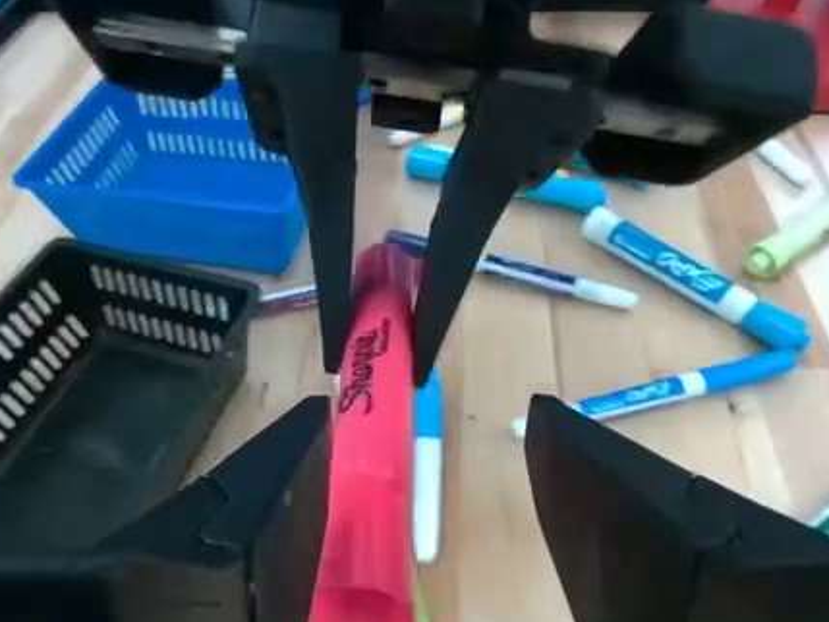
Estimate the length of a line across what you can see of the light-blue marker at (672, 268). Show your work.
Real size ≈ 12.0 cm
Endpoints: (586, 220), (807, 345)
Apparent size = sqrt((807 - 586)^2 + (345 - 220)^2) = 254 px
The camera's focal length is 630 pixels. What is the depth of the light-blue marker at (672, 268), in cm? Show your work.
Depth = focal length * real size / apparent size = 630 * 12.0 / 254 = 29.8 cm
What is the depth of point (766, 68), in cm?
14.0
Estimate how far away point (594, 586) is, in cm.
8.1
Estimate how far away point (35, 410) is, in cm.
29.2
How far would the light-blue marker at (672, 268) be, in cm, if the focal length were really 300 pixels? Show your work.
Depth = focal length * real size / apparent size = 300 * 12.0 / 254 = 14.2 cm
